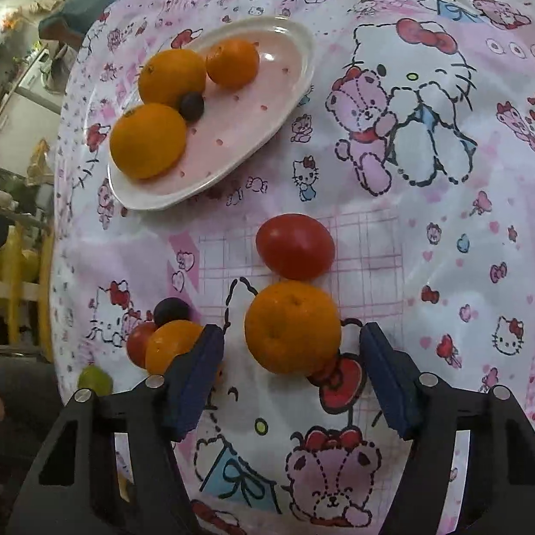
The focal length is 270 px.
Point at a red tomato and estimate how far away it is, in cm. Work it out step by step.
Position in the image: (295, 246)
Endpoints: (255, 243), (335, 251)
Size in the image = √((335 - 255)² + (251 - 243)²) = 80 px
Real size ≈ 3.7 cm
Depth = focal length · real size / size in the image = 270 · 3.7 / 80 = 12.5 cm
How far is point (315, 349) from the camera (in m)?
0.104
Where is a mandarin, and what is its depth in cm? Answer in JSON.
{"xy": [292, 327], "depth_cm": 10.3}
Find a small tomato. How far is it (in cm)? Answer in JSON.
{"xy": [138, 343], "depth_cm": 14.0}
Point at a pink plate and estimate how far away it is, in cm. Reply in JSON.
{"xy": [276, 51], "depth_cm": 16.4}
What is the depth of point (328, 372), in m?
0.117
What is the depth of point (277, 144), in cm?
14.7
